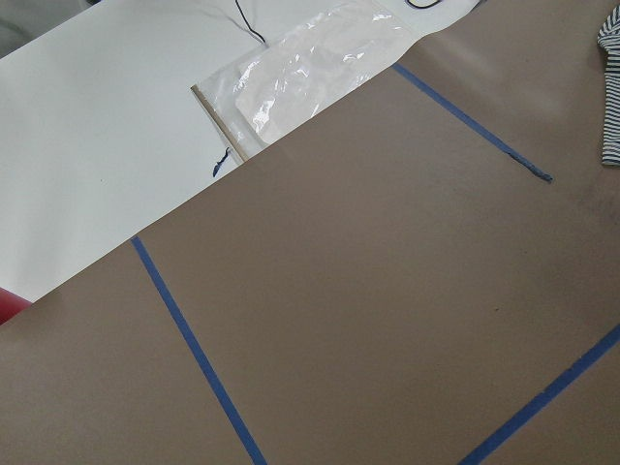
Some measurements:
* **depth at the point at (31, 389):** 18.7 inches.
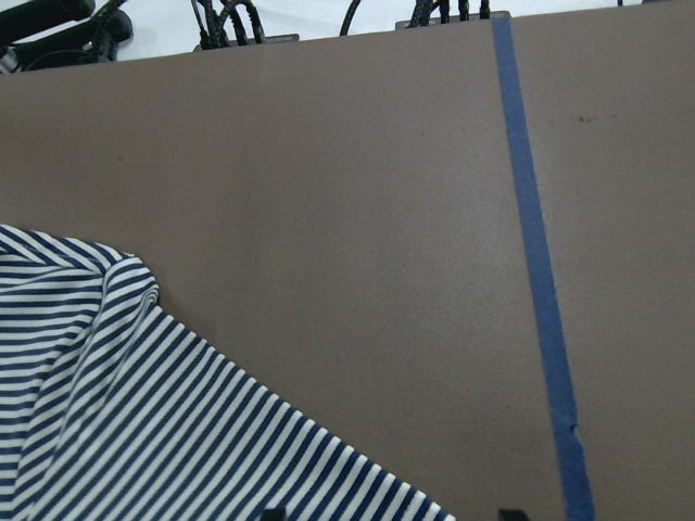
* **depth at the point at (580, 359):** 8.0 inches.
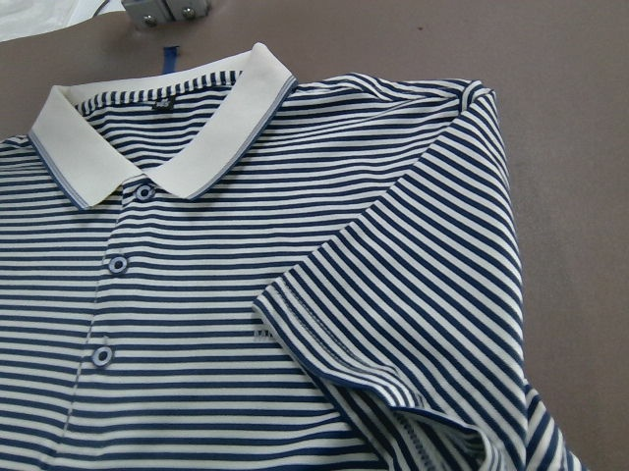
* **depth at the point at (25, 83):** 14.6 inches.
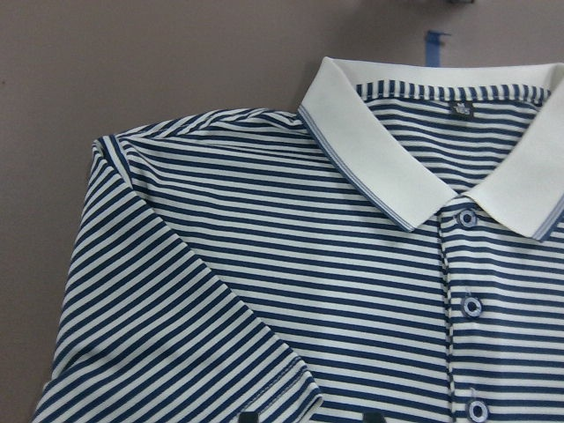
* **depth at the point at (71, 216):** 9.2 inches.
